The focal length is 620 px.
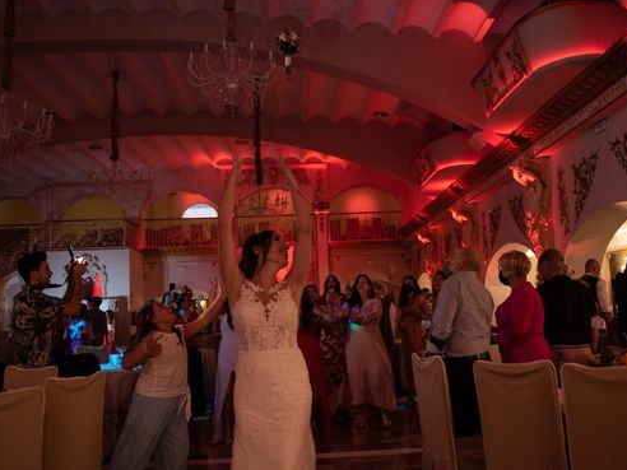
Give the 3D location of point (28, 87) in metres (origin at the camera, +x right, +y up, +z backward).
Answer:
(-4.56, 2.36, -10.23)

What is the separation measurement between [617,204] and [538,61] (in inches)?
65.3

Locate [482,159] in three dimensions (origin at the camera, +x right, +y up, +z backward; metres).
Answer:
(2.48, 1.10, -9.03)

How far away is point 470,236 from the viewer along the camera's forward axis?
10812mm

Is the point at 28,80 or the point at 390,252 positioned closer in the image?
the point at 28,80

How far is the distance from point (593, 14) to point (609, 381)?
478 centimetres

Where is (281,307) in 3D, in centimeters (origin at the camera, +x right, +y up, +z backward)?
(-14, -31, -263)

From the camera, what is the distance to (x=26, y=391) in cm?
253

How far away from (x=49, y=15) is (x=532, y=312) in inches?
266

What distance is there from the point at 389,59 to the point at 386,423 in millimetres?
4602

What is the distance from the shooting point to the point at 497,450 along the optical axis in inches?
107

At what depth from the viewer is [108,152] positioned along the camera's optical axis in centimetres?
1496

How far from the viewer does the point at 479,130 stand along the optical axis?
27.3 feet

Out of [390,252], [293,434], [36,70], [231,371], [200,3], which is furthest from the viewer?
[390,252]

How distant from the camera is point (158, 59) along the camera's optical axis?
954 cm

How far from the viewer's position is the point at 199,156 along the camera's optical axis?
51.3ft

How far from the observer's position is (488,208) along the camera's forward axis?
10.1 metres

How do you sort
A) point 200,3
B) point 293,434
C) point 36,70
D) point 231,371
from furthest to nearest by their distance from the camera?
point 36,70 → point 200,3 → point 231,371 → point 293,434

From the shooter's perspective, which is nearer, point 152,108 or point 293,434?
point 293,434

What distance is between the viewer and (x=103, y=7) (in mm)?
7594

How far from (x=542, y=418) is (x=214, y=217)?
17.2m

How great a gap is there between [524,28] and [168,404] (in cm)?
492

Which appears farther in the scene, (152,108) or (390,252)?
(390,252)
